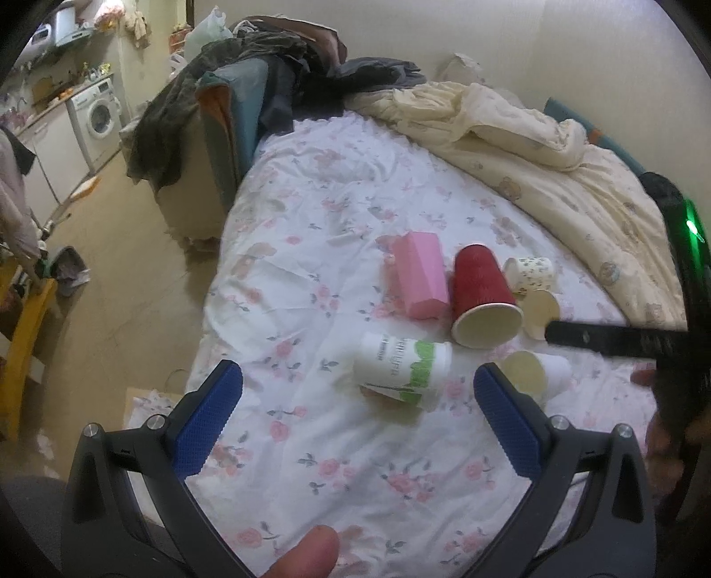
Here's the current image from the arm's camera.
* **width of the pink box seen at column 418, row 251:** 2 in
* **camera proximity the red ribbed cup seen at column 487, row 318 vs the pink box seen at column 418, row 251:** the red ribbed cup
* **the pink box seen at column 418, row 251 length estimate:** 4 in
